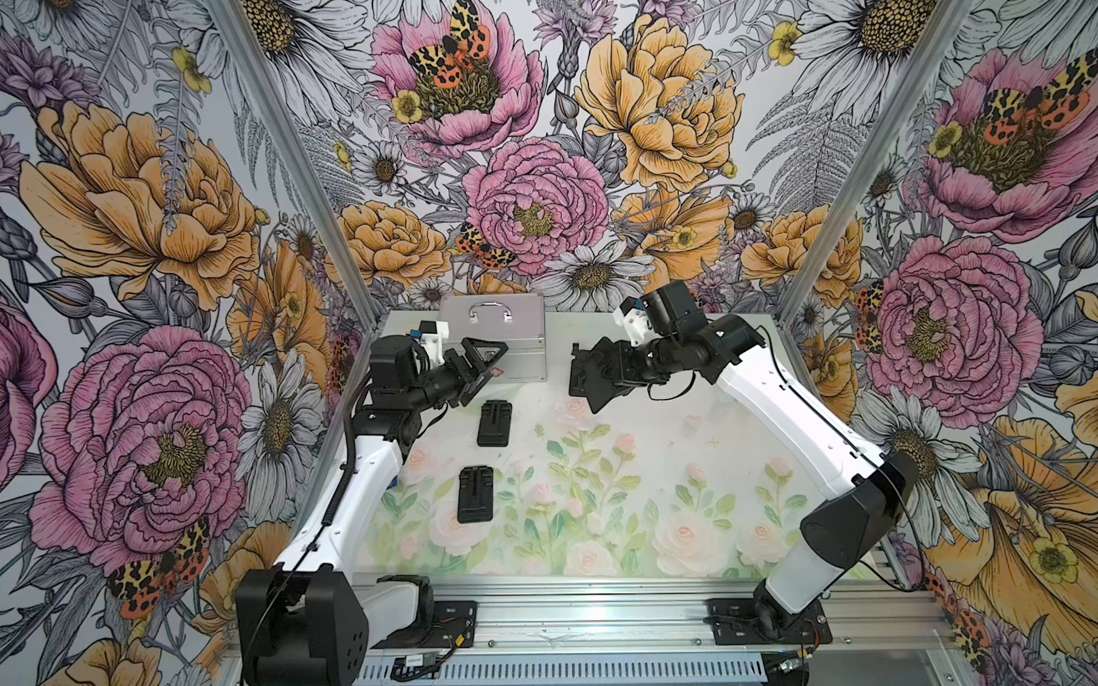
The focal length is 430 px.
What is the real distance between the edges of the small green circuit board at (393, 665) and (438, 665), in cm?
8.7
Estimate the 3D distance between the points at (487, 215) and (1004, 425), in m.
1.02
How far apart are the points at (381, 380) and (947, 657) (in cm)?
102.2
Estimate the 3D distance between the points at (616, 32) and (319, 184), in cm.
69.2
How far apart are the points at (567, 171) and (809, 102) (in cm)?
49.4
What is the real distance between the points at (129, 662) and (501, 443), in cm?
63.2
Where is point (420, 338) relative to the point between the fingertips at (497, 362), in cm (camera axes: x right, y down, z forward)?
-12.1, -4.1, -5.2
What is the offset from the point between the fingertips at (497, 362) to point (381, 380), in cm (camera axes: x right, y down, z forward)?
-13.6, 2.3, -17.5
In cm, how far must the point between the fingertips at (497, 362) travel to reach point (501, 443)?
28.2
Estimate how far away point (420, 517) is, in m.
0.88
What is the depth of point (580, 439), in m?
0.99
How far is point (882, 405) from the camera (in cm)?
90.8
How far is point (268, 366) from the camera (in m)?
0.83
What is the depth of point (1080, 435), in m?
0.57
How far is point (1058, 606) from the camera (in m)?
0.59
